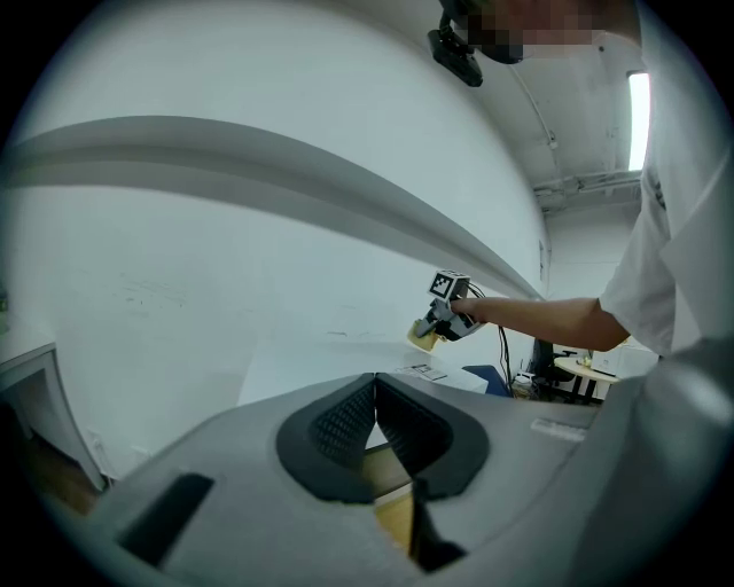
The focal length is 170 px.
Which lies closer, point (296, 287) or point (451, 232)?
point (296, 287)

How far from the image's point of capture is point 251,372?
0.225 metres

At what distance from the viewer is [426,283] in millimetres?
804

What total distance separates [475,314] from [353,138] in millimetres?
598

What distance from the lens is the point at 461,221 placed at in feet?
2.258

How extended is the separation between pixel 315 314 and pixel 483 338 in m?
1.213

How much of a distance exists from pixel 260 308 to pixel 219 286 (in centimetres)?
14.0

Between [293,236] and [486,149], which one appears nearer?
[293,236]

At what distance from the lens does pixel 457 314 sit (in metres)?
0.378

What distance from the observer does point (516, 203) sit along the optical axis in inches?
46.36

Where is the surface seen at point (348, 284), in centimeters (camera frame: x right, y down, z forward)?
(-7.4, -2.5, 60.9)

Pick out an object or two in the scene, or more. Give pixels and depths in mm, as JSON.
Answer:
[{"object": "cloth", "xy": [421, 343], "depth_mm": 464}]

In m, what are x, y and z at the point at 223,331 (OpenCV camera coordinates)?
(-0.427, 0.118, 0.412)

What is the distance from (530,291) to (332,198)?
233.4 cm

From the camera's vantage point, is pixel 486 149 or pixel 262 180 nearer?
pixel 262 180

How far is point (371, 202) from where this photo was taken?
2.089 ft

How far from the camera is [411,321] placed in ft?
2.497

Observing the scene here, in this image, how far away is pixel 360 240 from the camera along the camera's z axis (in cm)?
62.8
